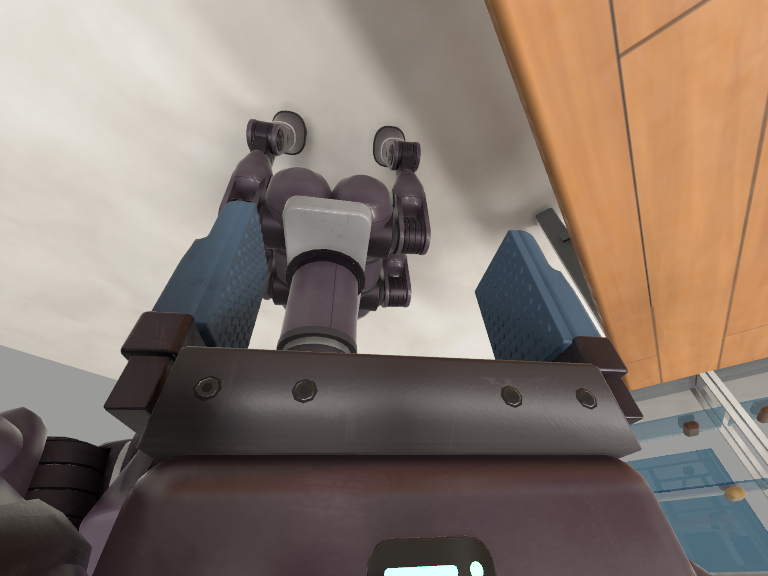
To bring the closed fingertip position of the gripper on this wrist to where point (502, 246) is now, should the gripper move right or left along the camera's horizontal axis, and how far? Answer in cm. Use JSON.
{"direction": "right", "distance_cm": 4.8}

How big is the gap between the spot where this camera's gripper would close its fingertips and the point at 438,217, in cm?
131.1

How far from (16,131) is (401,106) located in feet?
4.278

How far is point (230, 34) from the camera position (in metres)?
0.888

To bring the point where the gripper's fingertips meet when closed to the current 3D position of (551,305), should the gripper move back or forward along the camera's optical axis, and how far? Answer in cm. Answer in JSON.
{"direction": "back", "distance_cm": 3.3}

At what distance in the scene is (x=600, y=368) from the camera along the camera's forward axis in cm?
8.2

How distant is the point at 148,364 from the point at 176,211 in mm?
1529

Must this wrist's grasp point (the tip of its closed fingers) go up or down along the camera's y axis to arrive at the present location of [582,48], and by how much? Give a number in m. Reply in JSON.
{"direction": "up", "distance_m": 0.216}

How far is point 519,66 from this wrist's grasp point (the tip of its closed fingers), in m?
0.307

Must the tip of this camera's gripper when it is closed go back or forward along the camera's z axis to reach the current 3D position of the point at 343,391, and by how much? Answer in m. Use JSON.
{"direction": "back", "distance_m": 0.069}

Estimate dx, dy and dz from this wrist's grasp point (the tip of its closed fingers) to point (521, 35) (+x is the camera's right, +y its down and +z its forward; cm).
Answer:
(12.9, -22.1, 16.0)

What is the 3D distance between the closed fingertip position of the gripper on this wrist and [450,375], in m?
0.073

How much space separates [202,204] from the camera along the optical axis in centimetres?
129.1

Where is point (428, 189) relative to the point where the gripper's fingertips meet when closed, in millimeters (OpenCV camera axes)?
(183, -389, 1148)

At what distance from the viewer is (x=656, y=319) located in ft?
2.146

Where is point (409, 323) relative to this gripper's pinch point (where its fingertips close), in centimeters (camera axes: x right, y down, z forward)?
(16.3, 24.0, 185.3)

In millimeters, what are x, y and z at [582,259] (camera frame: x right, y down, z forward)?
(332, -48, 522)

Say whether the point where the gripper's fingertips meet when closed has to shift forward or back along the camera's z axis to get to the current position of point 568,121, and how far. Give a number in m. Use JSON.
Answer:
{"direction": "forward", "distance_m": 0.219}

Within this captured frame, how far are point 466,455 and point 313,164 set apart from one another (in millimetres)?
1260

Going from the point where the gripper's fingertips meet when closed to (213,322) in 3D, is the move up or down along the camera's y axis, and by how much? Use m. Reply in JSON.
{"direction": "down", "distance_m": 0.023}
